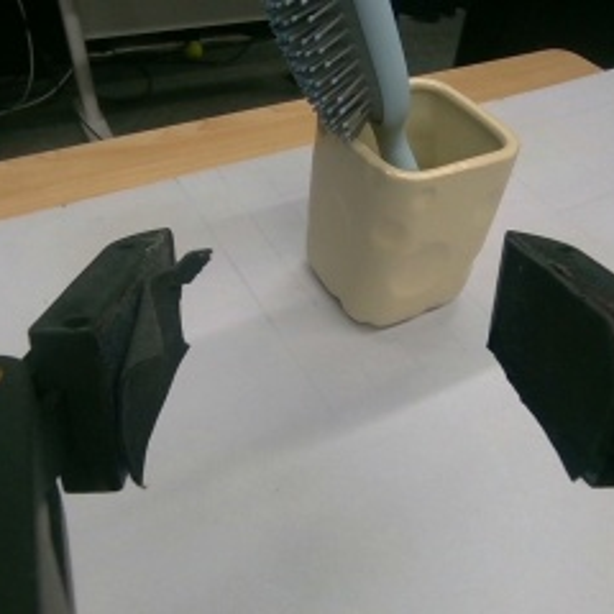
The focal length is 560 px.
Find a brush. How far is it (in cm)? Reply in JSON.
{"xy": [338, 37], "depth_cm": 21.7}
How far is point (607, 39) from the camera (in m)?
0.94
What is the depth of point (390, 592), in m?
0.23
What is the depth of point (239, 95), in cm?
186.5
